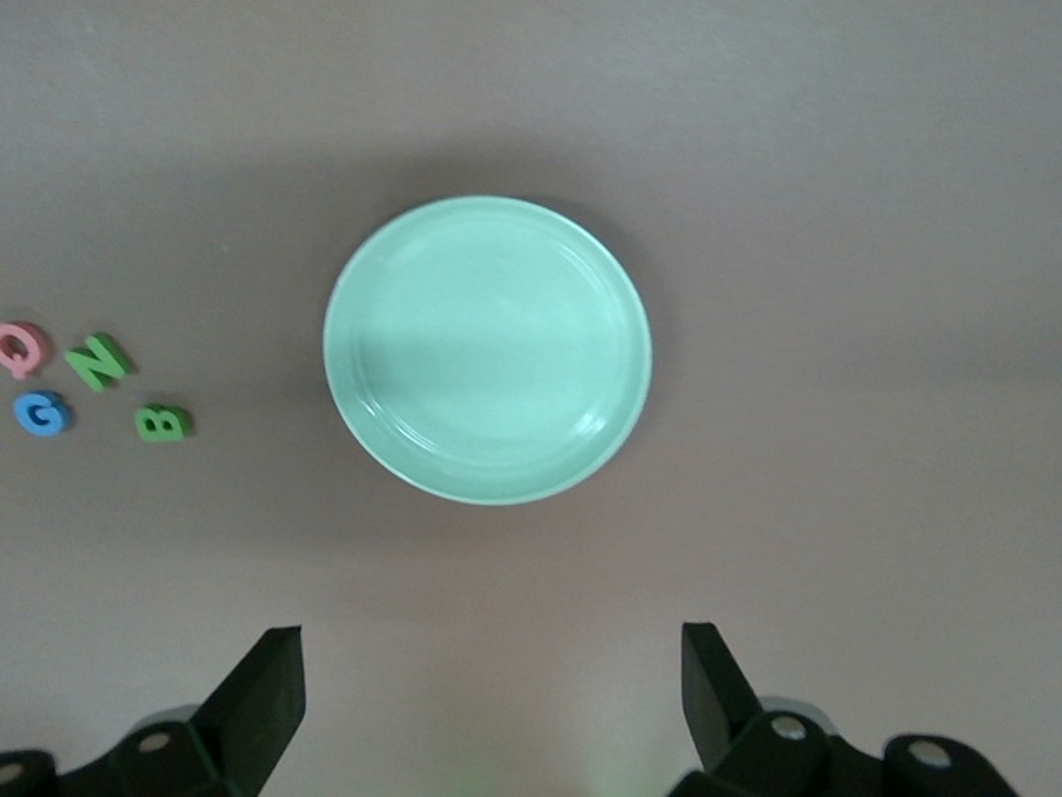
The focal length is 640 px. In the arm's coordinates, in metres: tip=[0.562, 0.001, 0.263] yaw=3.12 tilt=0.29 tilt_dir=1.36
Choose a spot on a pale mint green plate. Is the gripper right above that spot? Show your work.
Pale mint green plate: pixel (488, 349)
Spot straight below the gripper: (534, 334)
Offset right in the image ≈ -0.030 m
Offset up in the image ≈ -0.011 m
Image right, in the arm's axes = (cos(yaw), sin(yaw)) = (cos(3.12), sin(3.12)) = (-1.000, 0.022)
Image up, in the arm's axes = (-sin(yaw), cos(yaw)) = (-0.022, -1.000)
Move = offset right × image right + offset up × image up = -0.030 × (-1.000, 0.022) + (-0.011) × (-0.022, -1.000) = (0.030, 0.010) m
Target = tip + move = (0.562, 0.001) + (0.030, 0.010) = (0.592, 0.011) m
Distance to move = √(0.030² + 0.010²) = 0.032 m
Lined up (within 0.02 m)? 0.032 ≥ 0.02, so no
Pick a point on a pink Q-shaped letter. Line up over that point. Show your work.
Pink Q-shaped letter: pixel (24, 344)
Spot straight below the gripper: (534, 334)
Offset right in the image ≈ -0.340 m
Offset up in the image ≈ -0.007 m
Image right, in the arm's axes = (cos(yaw), sin(yaw)) = (cos(3.12), sin(3.12)) = (-1.000, 0.022)
Image up, in the arm's axes = (-sin(yaw), cos(yaw)) = (-0.022, -1.000)
Move = offset right × image right + offset up × image up = -0.340 × (-1.000, 0.022) + (-0.007) × (-0.022, -1.000) = (0.340, 0.000) m
Target = tip + move = (0.562, 0.001) + (0.340, 0.000) = (0.902, 0.001) m
Distance to move = √(0.340² + 0.000²) = 0.340 m
Already lined up (within 0.02 m)? 0.340 ≥ 0.02, so no
